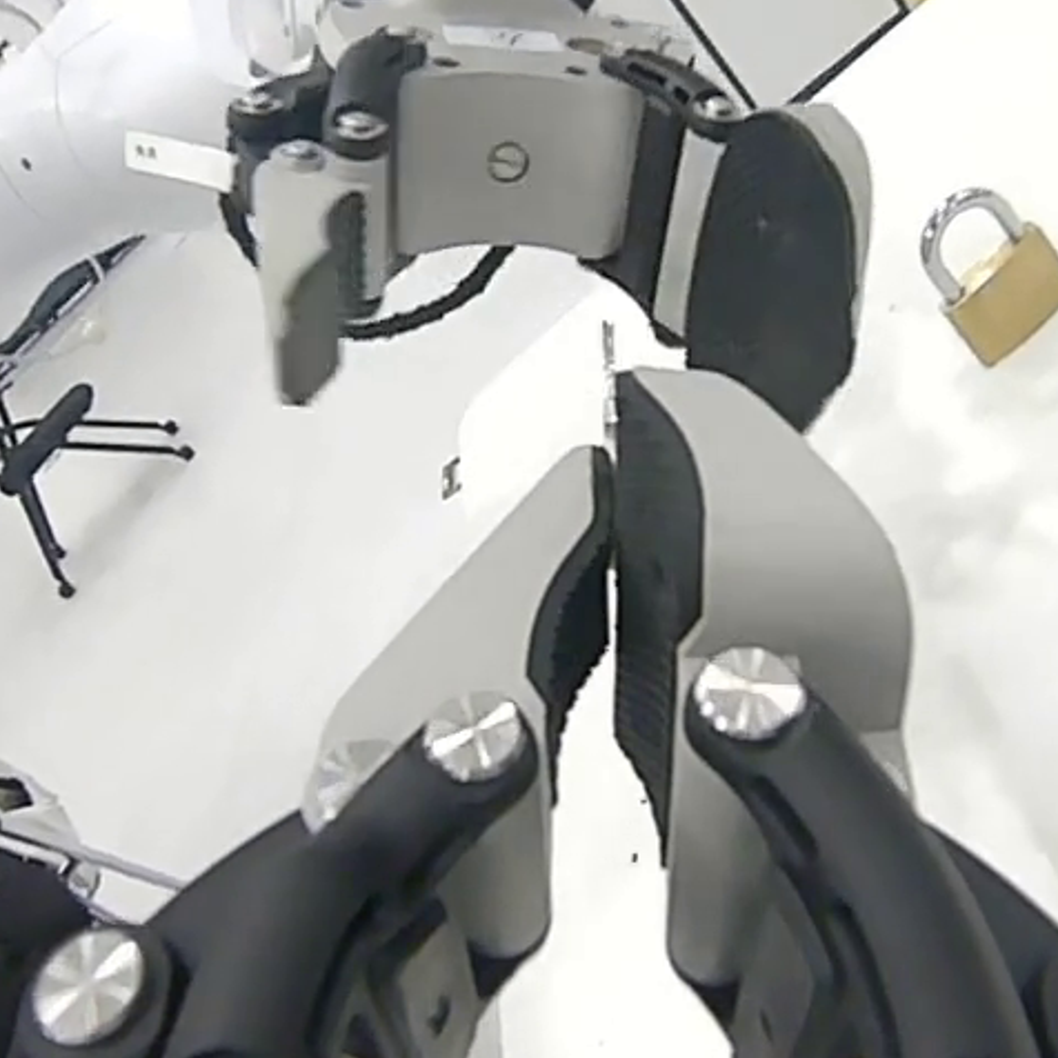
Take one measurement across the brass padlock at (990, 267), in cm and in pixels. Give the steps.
Actual size ≈ 3.8 cm
Endpoints: (946, 301), (1038, 232)
Size in the image = √((1038 − 946)² + (301 − 232)²) = 115 px
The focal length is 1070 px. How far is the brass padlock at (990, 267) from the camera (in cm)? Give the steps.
Distance from the camera = focal length × actual size / size in the image = 1070 × 3.8 / 115 = 35.4 cm
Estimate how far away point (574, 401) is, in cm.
60.8
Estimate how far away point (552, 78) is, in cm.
20.6
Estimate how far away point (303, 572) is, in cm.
267.5
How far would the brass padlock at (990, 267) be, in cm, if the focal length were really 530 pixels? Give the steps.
Distance from the camera = focal length × actual size / size in the image = 530 × 3.8 / 115 = 17.5 cm
